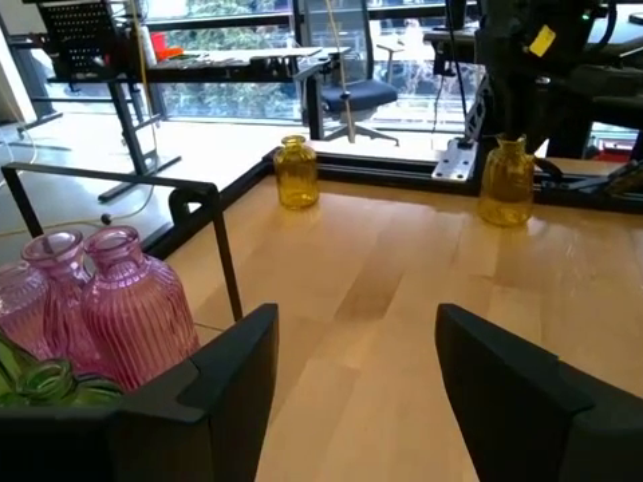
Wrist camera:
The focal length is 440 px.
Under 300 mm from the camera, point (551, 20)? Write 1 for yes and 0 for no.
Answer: 0
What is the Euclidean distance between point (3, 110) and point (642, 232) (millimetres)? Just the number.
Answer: 4930
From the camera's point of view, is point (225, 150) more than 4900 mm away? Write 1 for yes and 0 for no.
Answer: 0
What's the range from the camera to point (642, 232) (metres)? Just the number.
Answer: 0.52
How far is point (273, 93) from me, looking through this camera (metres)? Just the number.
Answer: 3.52
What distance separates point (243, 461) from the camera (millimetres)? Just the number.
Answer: 73
